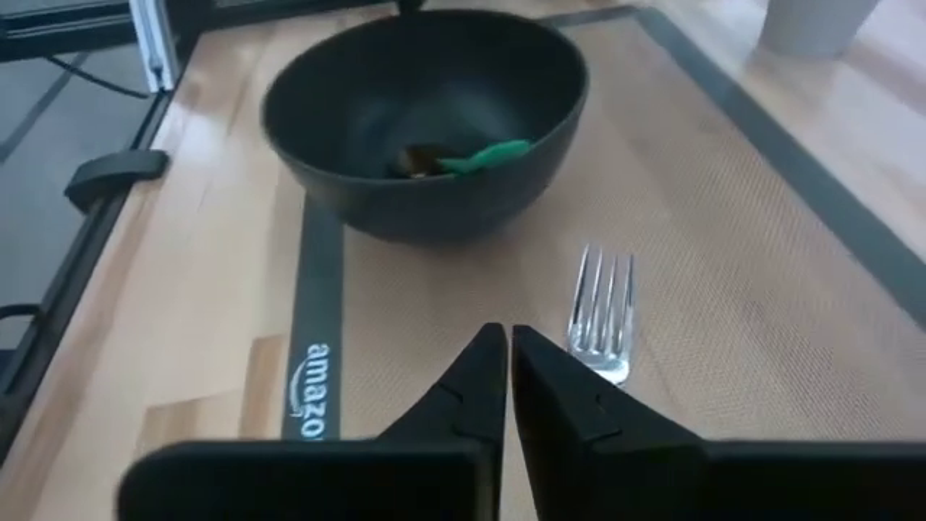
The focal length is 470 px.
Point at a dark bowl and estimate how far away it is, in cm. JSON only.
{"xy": [465, 80], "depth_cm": 28.3}
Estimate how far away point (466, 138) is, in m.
0.28
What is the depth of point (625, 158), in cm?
28.5
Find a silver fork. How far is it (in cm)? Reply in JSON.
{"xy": [599, 332], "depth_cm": 20.9}
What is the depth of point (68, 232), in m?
0.29
